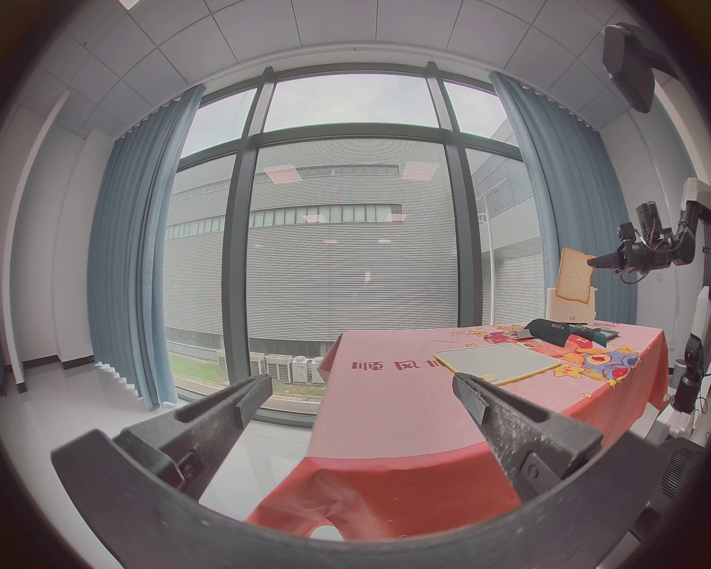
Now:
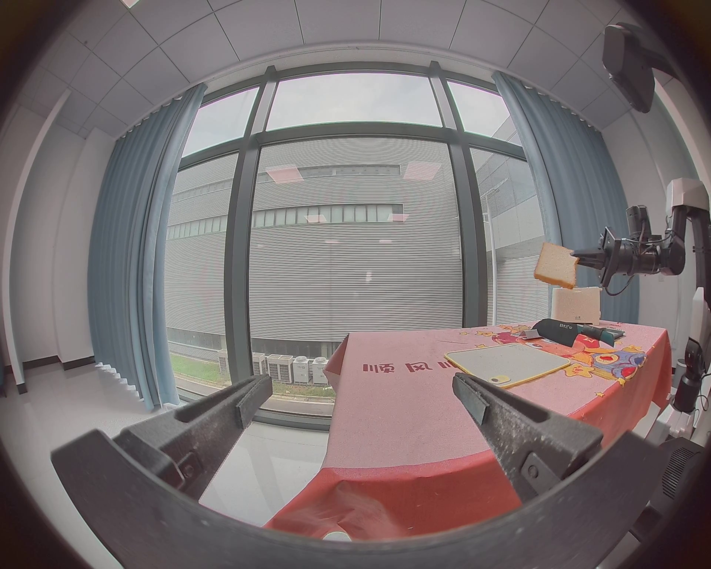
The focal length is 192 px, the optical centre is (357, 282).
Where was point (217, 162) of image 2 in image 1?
[215, 162]
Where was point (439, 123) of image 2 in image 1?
[436, 124]
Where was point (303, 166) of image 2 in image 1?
[301, 166]
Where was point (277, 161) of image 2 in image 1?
[276, 161]
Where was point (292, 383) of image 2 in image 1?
[291, 383]
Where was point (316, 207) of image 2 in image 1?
[315, 207]
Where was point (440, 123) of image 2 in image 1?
[436, 124]
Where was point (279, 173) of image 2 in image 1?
[278, 173]
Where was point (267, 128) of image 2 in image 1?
[264, 129]
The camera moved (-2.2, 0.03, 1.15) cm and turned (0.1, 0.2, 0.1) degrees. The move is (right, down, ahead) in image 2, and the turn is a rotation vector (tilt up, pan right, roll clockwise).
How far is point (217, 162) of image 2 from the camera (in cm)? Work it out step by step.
Same point in image 1: (215, 162)
Lens distortion: too large to triangulate
Estimated depth ≈ 113.5 cm
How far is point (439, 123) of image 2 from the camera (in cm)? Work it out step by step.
Same point in image 1: (436, 124)
Lens distortion: too large to triangulate
Estimated depth ≈ 117.4 cm
